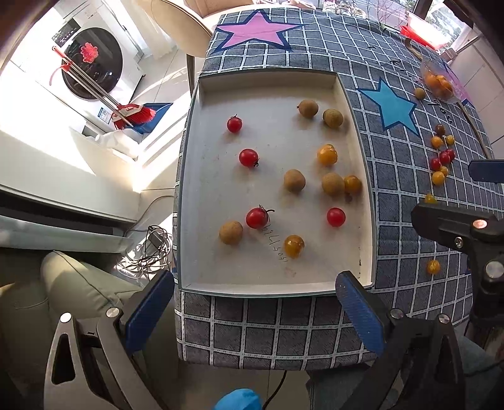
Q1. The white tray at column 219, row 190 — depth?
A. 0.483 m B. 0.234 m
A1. B

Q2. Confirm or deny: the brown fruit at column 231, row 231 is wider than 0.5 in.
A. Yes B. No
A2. A

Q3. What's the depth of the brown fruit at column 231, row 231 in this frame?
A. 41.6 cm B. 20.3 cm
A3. B

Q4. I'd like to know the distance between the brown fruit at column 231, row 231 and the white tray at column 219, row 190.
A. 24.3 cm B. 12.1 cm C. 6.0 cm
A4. C

